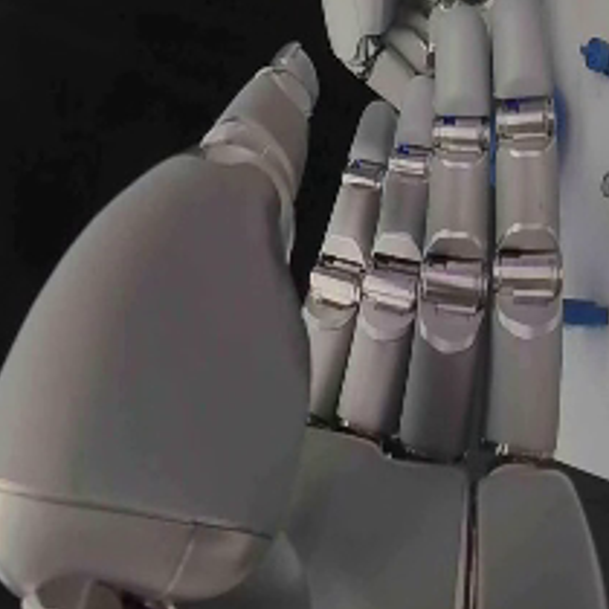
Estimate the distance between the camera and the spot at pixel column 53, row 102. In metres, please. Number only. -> 0.649
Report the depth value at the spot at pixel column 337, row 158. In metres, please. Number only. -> 0.625
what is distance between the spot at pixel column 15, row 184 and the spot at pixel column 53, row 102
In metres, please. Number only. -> 0.158
